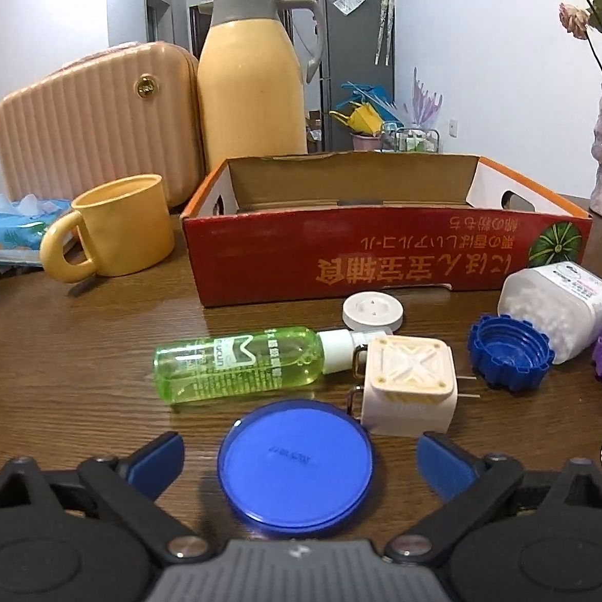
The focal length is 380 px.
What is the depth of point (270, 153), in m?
0.430
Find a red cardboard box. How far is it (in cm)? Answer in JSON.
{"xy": [339, 222], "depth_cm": 23.8}
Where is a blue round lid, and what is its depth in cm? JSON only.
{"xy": [296, 460], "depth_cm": 15.5}
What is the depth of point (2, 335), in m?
0.270
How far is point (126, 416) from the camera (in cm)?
19.6
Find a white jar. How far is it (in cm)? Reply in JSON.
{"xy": [563, 299], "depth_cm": 19.4}
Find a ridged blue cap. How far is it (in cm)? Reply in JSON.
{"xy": [509, 343], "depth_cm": 21.1}
